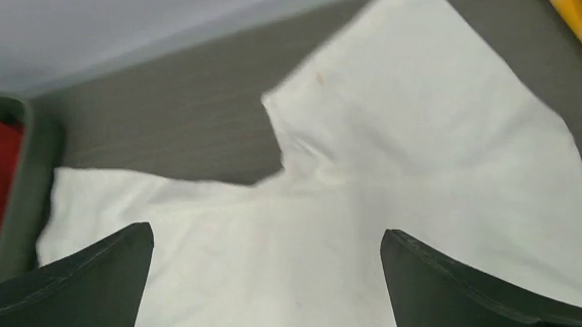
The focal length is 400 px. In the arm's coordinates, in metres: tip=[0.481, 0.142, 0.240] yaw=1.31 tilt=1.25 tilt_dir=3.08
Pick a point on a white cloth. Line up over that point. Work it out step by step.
White cloth: pixel (408, 128)
Going straight down, the gripper lands at: (396, 284)
Offset right in the picture ≈ 0.023 m
Offset up in the picture ≈ 0.130 m
Picture right, in the arm's axes = (cos(yaw), sin(yaw)) = (cos(1.31), sin(1.31)) = (0.258, 0.966)
Picture up, in the arm's axes = (-sin(yaw), cos(yaw)) = (-0.966, 0.258)
Move = offset right × picture right + offset up × picture up = 0.023 × (0.258, 0.966) + 0.130 × (-0.966, 0.258) = (-0.120, 0.056) m
New position = tip + move = (0.481, 0.142) + (-0.120, 0.056) = (0.361, 0.198) m
Length of the move = √((-0.120)² + 0.056²) = 0.132 m
Lined up before moving (within 0.02 m)? 0.132 ≥ 0.02, so no
